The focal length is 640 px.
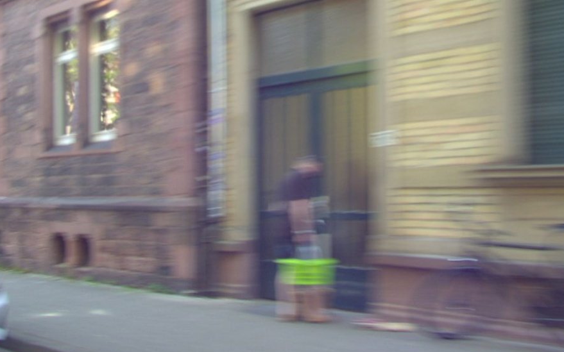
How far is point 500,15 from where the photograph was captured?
5.81 metres

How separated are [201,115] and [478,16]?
138 inches

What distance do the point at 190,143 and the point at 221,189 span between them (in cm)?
70

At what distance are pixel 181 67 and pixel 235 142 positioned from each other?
4.03 feet

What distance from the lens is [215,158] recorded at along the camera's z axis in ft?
25.9

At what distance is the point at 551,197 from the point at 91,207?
6.14m

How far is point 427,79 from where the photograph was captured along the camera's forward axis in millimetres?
6209

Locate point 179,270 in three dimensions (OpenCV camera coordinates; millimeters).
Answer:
(-1269, 1143, 7850)

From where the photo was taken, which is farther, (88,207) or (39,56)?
(39,56)

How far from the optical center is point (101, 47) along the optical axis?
372 inches

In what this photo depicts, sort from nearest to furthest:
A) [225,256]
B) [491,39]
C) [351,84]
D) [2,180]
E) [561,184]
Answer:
1. [561,184]
2. [491,39]
3. [351,84]
4. [225,256]
5. [2,180]

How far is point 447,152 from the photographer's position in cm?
610

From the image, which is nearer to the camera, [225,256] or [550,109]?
[550,109]

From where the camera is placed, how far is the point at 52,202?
9.73 meters

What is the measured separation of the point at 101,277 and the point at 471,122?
18.0 feet

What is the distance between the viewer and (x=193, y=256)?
25.5 ft

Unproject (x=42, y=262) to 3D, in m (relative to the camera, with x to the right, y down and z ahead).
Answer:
(-3.74, 1.31, 9.74)

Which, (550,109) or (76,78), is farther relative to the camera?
(76,78)

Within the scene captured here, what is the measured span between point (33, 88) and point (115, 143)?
7.77ft

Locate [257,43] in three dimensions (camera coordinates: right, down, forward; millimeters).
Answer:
(-315, -1576, 7822)

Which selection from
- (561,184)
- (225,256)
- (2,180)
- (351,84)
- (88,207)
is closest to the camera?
(561,184)

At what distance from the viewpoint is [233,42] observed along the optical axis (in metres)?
7.76

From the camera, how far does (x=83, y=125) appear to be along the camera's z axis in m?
9.43
